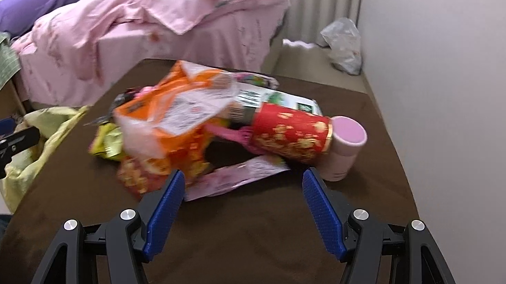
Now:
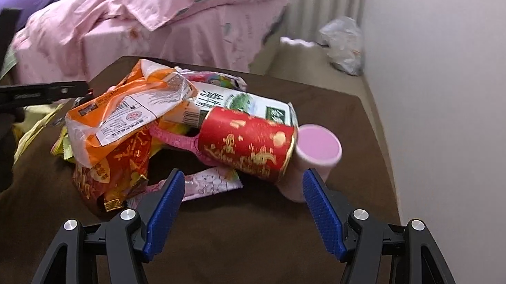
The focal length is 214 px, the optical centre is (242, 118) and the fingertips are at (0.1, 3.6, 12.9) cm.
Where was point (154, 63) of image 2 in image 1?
[195, 64]
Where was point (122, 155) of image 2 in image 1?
[182, 147]
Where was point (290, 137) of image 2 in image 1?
[327, 125]
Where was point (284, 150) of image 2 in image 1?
[325, 135]
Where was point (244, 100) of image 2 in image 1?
[277, 97]
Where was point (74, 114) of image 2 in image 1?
[124, 111]
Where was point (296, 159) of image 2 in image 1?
[334, 143]
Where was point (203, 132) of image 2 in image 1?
[257, 123]
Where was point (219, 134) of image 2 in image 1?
[270, 125]
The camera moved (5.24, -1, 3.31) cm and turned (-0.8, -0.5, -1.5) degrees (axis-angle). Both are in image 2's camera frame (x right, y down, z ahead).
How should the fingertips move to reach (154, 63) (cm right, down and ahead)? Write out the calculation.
In image 1: (195, 64)
Lens distortion: too large to triangulate
Estimated depth ≈ 24.9 cm
Right of the camera ≈ -11.2 cm
Down from the camera ≈ -7.0 cm
Offset = (right, down, depth) − fingertips = (-11.2, -7.0, 24.9) − (0.1, 3.6, 12.9) = (-11.3, -10.6, 12.0) cm
Is that point where the fingertips would close? no
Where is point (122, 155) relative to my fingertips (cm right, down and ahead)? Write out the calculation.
In image 1: (182, 147)
Lens distortion: too large to triangulate
Estimated depth ≈ 17.7 cm
Right of the camera ≈ -11.4 cm
Down from the camera ≈ 3.5 cm
Offset = (right, down, depth) − fingertips = (-11.4, 3.5, 17.7) − (0.1, 3.6, 12.9) = (-11.5, -0.1, 4.8) cm
Is that point where the fingertips would close? no
